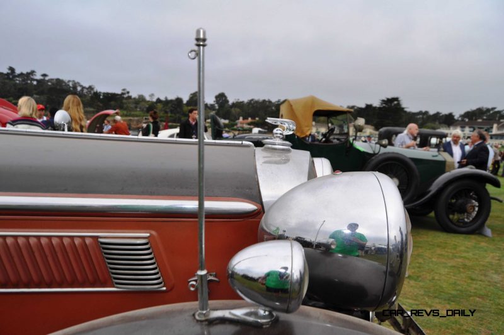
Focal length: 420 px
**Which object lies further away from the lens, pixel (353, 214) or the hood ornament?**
The hood ornament.

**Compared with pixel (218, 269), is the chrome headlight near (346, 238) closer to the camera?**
Yes.

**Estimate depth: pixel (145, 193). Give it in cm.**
~104.0cm.

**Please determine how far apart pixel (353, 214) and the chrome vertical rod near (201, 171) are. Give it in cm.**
~33.9cm.

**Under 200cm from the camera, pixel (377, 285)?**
Yes.

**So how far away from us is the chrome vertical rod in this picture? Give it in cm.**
~79.4cm.

